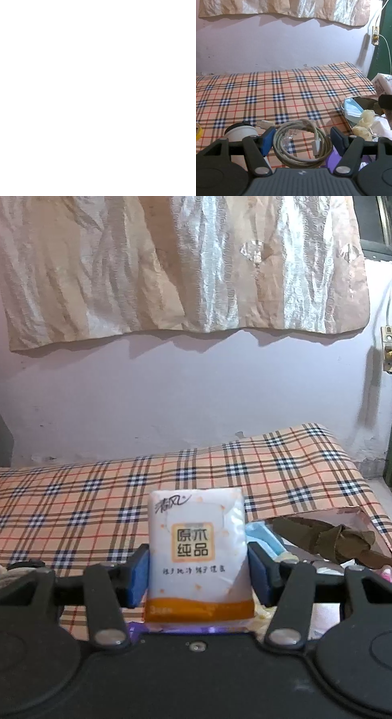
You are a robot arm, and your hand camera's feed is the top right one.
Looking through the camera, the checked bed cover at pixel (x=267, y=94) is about 19 in away.
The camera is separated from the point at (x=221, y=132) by 14 in.
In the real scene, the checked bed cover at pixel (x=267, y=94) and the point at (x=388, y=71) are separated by 38 in, point to point.
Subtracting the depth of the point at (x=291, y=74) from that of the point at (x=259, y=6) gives 7 in.
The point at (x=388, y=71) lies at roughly 35 in from the camera.
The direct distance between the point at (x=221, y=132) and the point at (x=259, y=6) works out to 33 in.
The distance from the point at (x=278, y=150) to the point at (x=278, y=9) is 37 in.
